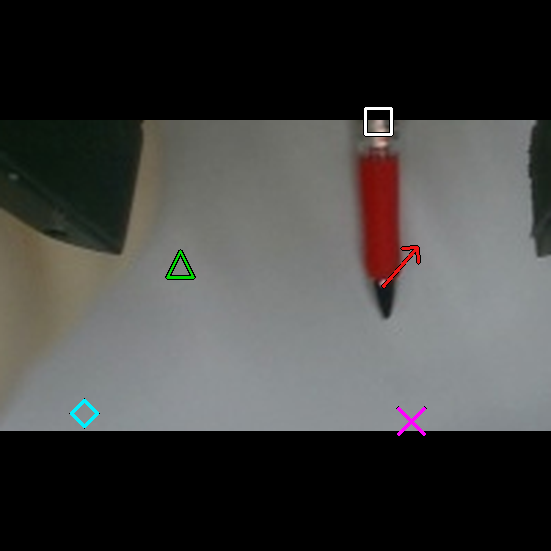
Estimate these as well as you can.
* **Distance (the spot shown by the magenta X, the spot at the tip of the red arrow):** 7.4 centimetres.
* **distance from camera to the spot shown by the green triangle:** 20.5 centimetres.
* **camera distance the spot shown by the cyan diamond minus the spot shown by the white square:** 8.4 centimetres.
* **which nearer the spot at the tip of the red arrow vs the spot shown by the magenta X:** The spot at the tip of the red arrow.
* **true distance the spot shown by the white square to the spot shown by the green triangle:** 8.2 centimetres.
